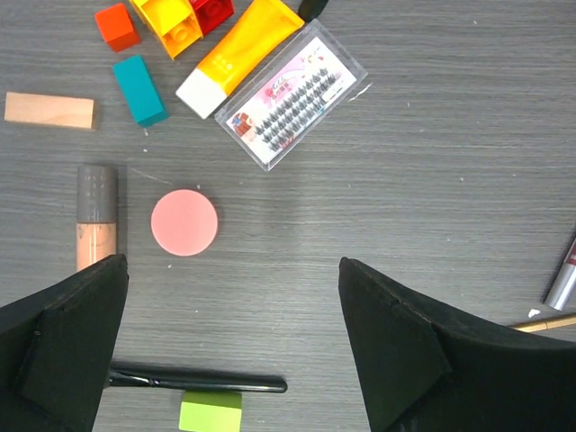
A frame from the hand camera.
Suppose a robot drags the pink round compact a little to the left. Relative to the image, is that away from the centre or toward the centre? Away from the centre
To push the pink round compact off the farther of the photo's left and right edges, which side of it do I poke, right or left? Left
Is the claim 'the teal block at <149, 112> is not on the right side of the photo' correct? Yes
